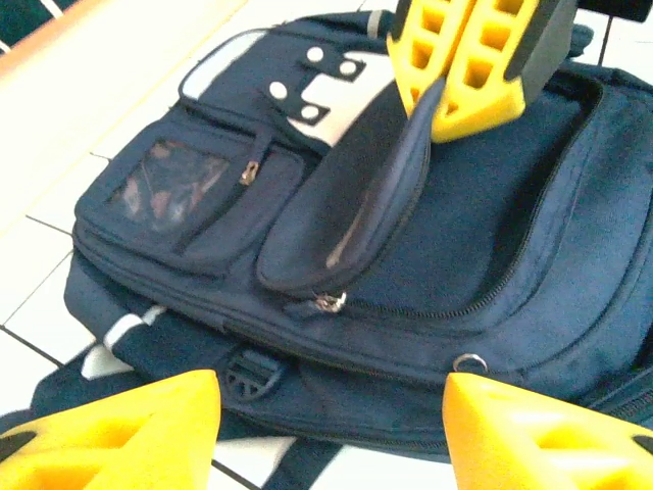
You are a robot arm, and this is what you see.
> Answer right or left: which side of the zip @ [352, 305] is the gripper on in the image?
Left.
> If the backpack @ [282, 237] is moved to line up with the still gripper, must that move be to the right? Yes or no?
Yes.
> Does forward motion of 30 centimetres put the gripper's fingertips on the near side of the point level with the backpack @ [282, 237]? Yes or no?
No.
